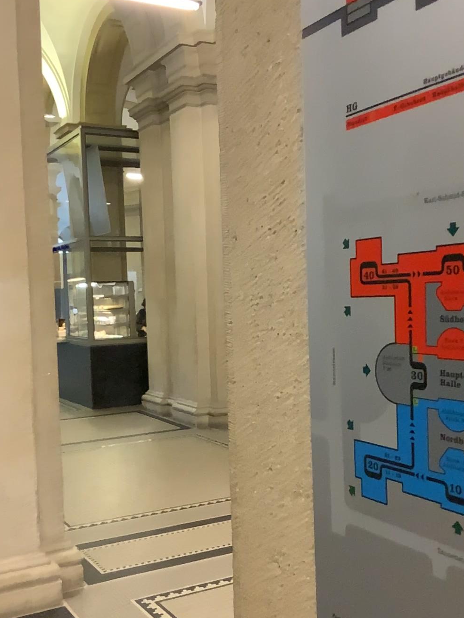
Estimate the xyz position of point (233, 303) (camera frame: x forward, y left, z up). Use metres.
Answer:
(0.93, 0.00, 0.01)

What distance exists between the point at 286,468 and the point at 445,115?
43 cm

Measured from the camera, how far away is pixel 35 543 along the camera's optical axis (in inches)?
159

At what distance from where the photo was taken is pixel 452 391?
0.61 meters

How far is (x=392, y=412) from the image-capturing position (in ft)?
2.21

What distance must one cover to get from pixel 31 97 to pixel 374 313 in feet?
12.5

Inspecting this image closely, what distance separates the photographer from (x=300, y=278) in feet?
2.64

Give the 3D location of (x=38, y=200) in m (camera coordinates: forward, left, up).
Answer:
(4.22, 1.07, 0.60)

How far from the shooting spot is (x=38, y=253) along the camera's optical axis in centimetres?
423

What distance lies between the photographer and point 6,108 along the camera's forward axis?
3957 millimetres

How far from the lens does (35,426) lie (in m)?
4.16

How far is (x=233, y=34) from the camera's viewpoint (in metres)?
0.91

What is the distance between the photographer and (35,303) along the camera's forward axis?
420 cm

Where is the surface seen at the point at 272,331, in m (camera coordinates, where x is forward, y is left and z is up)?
(0.87, -0.05, -0.03)

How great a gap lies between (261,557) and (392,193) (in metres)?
0.49

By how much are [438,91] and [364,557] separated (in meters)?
0.43

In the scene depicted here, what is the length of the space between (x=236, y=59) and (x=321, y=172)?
0.23 metres

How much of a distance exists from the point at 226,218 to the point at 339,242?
24 cm
